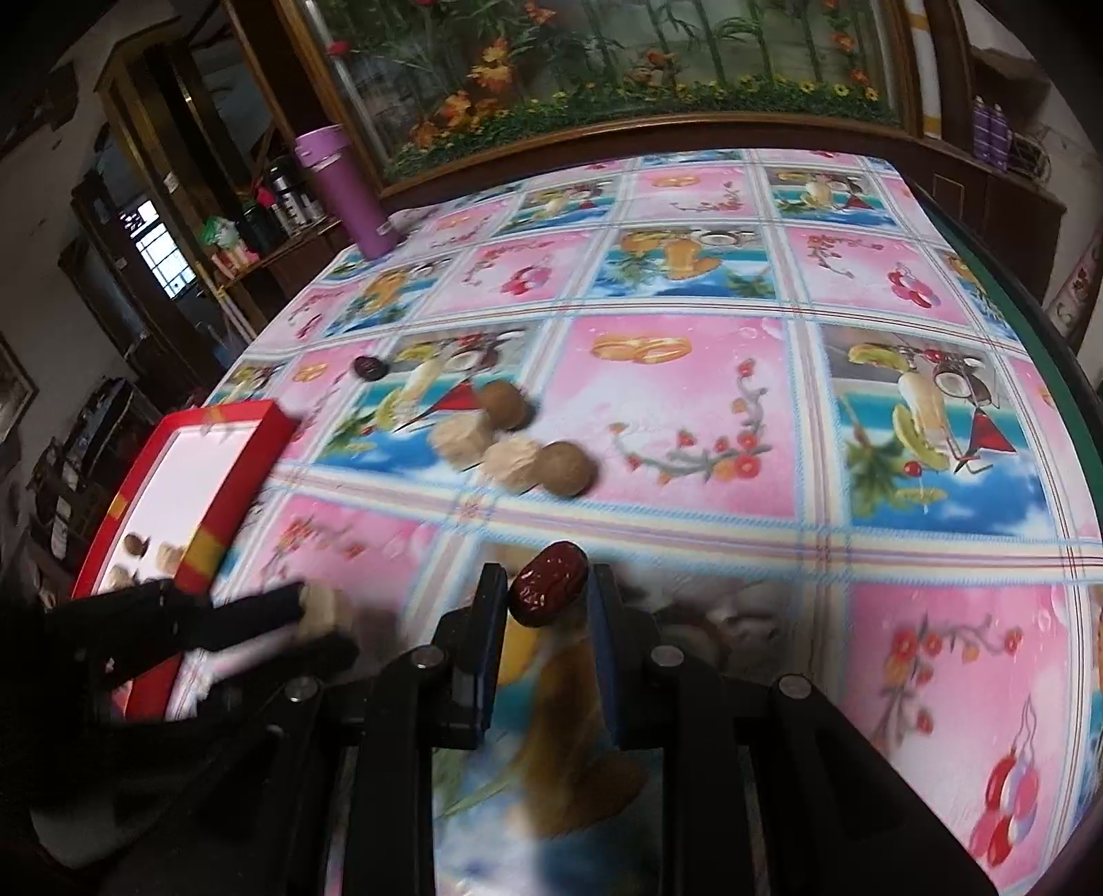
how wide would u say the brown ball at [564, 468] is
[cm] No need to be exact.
2 centimeters
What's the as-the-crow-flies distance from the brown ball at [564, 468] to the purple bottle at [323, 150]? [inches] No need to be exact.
21 inches
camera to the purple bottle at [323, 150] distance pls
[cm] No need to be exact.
37 centimeters
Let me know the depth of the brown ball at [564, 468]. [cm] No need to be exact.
16 centimeters
